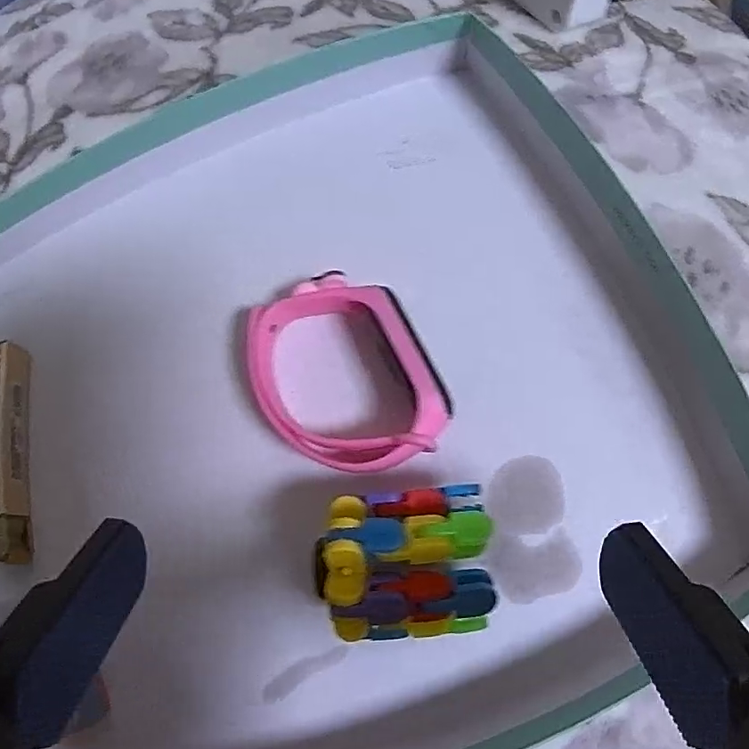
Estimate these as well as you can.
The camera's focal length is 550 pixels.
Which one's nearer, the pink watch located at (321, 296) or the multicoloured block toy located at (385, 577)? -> The multicoloured block toy is closer.
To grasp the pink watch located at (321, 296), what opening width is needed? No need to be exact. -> 5 centimetres or so.
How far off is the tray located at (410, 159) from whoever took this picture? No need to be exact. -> It's roughly 20 centimetres from the lens.
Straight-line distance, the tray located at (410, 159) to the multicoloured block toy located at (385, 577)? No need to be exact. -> That's roughly 15 centimetres.
